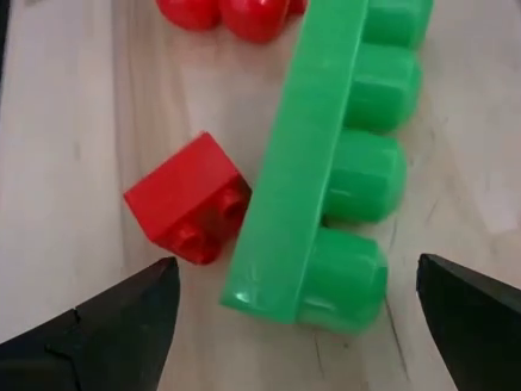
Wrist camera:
The small red brick seen at (186, 197) appears at a camera distance of 11.1 centimeters.
The real-world width of the small red brick seen at (186, 197) is close to 3.1 centimeters.
The long green brick seen at (327, 168) lies at roughly 10.3 centimeters from the camera.
Measured point to point, the small red brick seen at (186, 197) and the long green brick seen at (327, 168) are 4.0 centimeters apart.
